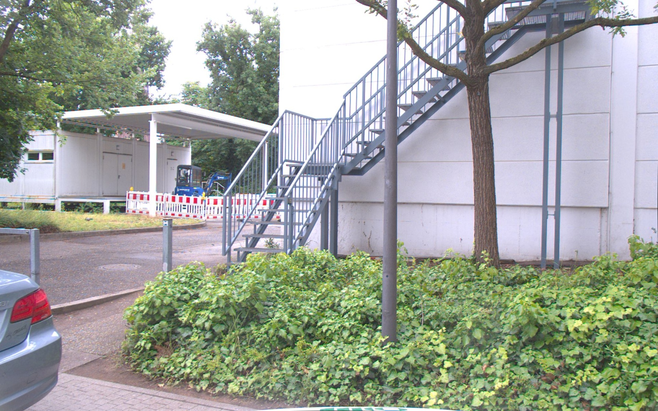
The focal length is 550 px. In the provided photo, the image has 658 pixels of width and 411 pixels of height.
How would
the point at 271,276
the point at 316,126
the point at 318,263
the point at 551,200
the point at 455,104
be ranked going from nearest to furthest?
the point at 271,276
the point at 318,263
the point at 551,200
the point at 455,104
the point at 316,126

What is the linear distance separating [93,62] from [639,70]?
37.9ft

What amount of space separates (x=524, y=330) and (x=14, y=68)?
47.3ft

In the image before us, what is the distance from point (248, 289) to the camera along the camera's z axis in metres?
4.52

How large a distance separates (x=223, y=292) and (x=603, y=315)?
286 cm

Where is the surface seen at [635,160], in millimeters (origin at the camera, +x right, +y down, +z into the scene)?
(5036, -664, 9257)

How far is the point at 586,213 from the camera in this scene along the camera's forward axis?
9.46 m

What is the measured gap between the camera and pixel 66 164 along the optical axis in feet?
86.7

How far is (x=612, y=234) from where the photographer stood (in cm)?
938

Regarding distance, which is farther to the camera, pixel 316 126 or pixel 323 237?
pixel 316 126

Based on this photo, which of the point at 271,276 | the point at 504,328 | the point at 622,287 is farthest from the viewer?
the point at 271,276

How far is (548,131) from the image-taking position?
9.56m

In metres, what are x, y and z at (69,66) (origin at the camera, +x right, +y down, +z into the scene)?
(-6.58, -3.21, 13.73)

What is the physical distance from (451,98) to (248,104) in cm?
2870

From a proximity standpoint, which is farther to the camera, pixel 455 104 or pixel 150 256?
pixel 150 256

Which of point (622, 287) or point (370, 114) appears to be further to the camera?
point (370, 114)

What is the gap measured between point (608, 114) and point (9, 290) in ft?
30.1

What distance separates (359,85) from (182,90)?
4145 centimetres

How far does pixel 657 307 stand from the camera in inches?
137

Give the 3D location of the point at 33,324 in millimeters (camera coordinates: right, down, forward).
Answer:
(-1696, 656, 3121)

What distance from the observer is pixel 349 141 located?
11.0 m

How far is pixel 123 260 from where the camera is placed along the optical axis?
11.0 meters

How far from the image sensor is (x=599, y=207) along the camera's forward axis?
9.41m
